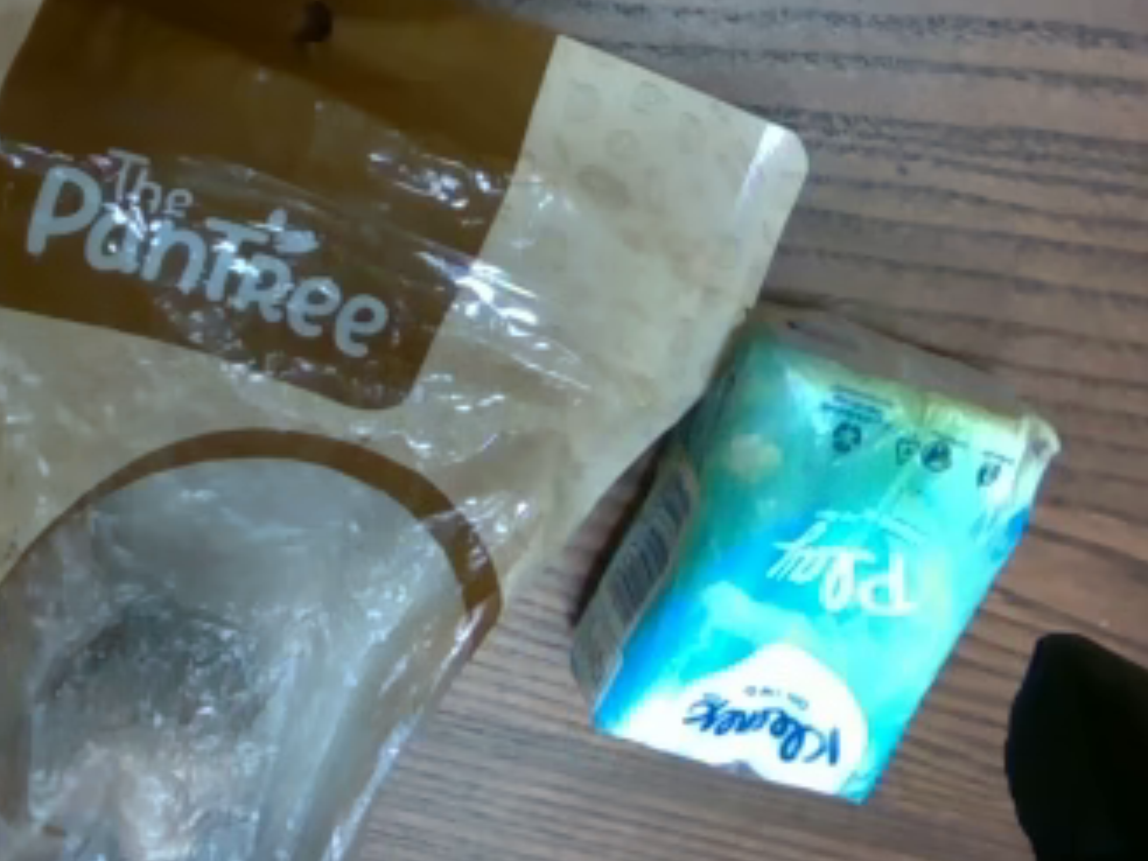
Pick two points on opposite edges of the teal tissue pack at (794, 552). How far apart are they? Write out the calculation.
True size ≈ 5.3 cm
Edges: (657, 483), (956, 635)
Size in the image = √((956 − 657)² + (635 − 483)²) = 335 px
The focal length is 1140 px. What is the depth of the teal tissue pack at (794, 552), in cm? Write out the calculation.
Depth = focal length × true size ÷ size in the image = 1140 × 5.3 ÷ 335 = 18.0 cm
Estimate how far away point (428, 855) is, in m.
0.232
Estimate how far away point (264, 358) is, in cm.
17.3
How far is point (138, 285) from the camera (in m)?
0.165
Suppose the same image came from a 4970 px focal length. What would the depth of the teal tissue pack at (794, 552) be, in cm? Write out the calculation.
Depth = focal length × true size ÷ size in the image = 4970 × 5.3 ÷ 335 = 78.6 cm
